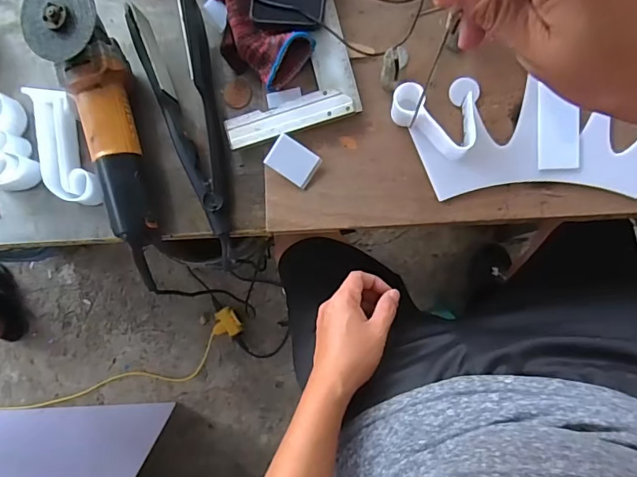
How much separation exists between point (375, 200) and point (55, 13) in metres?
0.39

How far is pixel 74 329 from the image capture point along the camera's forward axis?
1304 mm

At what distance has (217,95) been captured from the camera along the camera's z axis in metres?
0.57

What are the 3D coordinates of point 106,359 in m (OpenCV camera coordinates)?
(-0.625, 0.355, 1.273)

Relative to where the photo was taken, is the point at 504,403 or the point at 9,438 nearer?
the point at 504,403

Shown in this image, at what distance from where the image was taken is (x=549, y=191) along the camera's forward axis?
0.50 m

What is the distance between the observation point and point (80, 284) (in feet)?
4.32

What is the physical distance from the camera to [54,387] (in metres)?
1.28

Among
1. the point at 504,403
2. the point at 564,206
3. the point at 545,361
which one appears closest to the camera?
the point at 504,403

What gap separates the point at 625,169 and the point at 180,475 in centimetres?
125.2

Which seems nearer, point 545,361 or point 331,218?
point 545,361

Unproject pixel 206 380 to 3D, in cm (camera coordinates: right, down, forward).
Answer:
(-32.1, 40.5, 124.8)

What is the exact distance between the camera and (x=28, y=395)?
128.0 centimetres

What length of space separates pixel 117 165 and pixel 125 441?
98.5 cm

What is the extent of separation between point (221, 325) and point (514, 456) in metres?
1.00

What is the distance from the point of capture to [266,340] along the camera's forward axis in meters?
1.24

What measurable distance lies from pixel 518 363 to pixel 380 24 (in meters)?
0.39

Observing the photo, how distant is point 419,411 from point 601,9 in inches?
13.29

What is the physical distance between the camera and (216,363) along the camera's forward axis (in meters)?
1.25

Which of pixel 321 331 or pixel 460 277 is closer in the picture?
pixel 321 331

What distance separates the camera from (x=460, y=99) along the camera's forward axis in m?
0.51

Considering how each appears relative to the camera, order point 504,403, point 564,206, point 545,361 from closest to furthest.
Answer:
point 504,403 → point 545,361 → point 564,206

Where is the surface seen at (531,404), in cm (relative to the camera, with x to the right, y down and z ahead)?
(18.7, 14.7, 40.6)
